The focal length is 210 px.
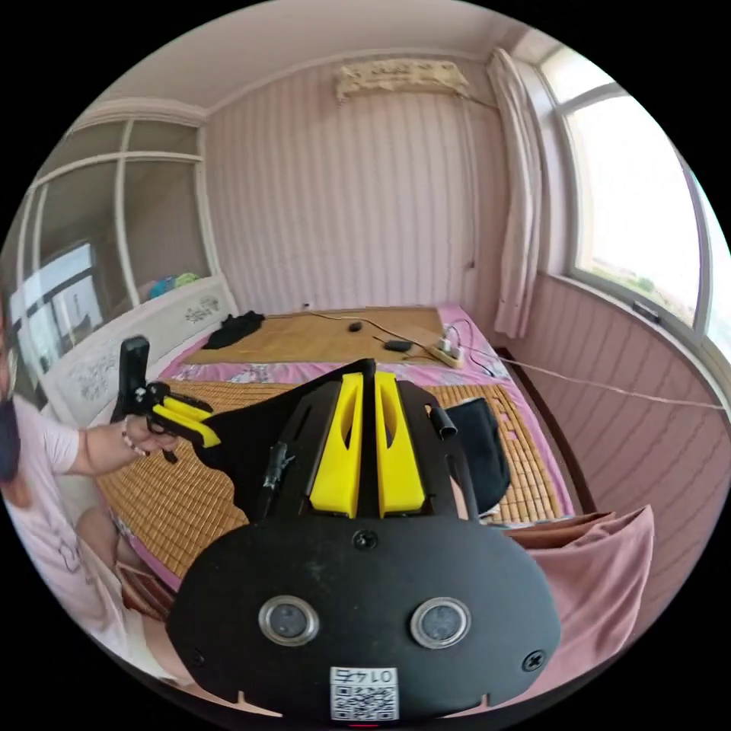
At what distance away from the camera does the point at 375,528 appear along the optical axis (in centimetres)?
4.6

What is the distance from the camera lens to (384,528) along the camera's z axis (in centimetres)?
4.6
